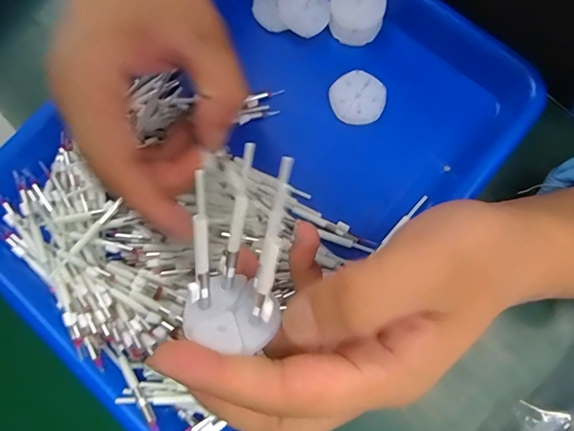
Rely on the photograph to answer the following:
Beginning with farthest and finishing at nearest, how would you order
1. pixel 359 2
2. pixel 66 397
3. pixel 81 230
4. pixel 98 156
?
pixel 66 397
pixel 359 2
pixel 81 230
pixel 98 156

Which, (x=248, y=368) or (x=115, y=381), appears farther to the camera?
(x=115, y=381)

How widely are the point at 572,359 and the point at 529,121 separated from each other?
0.491 ft

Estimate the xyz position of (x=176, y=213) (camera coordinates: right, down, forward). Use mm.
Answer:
(-51, -1, 193)

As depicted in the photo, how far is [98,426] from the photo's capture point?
742mm

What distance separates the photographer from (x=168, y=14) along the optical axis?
182mm

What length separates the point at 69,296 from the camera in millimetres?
249

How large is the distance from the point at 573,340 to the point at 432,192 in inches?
4.95

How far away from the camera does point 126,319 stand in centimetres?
24.0

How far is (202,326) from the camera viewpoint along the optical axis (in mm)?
161

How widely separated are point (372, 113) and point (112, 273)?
0.652 ft

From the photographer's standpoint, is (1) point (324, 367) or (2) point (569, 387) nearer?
(1) point (324, 367)

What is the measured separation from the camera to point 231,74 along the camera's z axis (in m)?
0.193

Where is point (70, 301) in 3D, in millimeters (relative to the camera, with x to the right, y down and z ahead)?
(-129, 51, 247)

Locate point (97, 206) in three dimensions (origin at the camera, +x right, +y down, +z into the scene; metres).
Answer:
(-0.125, -0.006, 0.273)

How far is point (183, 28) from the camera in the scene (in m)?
0.185

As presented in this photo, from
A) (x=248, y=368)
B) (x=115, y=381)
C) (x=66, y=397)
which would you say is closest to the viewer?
(x=248, y=368)

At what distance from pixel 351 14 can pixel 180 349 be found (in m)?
0.256

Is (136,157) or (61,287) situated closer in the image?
(136,157)

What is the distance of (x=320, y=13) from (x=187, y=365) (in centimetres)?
25.7

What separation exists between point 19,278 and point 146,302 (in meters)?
0.094

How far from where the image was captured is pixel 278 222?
0.271 metres

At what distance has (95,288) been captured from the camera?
25.0 cm
